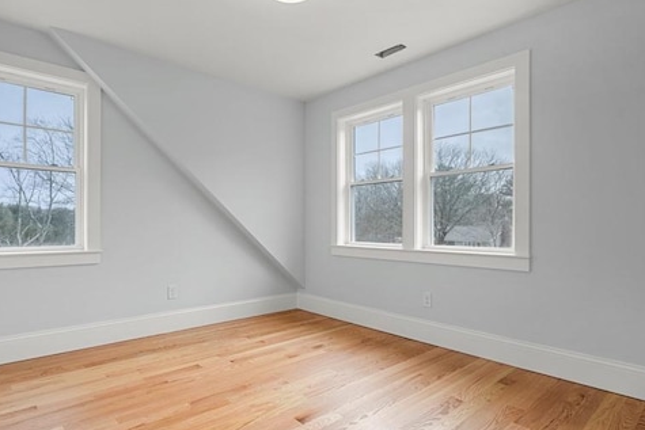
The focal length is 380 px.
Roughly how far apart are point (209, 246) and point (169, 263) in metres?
0.46

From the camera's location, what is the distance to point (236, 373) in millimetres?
2545

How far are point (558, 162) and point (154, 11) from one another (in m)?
2.92

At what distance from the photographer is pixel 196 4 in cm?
253

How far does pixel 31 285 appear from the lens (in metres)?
2.74

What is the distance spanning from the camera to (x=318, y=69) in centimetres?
364

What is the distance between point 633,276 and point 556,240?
44 centimetres

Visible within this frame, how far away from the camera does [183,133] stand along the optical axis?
11.4 feet

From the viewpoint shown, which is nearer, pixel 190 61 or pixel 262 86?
pixel 190 61

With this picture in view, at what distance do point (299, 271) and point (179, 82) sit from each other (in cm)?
238

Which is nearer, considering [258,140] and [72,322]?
[72,322]

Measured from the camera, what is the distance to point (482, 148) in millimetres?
3107

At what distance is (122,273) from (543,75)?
359 centimetres

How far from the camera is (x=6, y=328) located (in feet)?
8.56

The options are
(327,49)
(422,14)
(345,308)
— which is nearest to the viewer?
(422,14)

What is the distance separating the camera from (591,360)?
247 centimetres

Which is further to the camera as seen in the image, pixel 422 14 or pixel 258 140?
pixel 258 140

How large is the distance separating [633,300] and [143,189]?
3.67 m

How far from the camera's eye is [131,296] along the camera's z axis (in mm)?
3239

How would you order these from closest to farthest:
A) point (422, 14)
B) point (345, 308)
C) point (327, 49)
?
1. point (422, 14)
2. point (327, 49)
3. point (345, 308)

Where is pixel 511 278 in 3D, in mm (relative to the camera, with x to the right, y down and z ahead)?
(1363, 470, 2843)

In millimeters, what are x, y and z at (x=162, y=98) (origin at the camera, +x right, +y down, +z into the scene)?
(-1430, -1031, 3342)

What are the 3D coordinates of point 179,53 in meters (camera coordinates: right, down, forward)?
(-1.23, -1.37, 3.24)
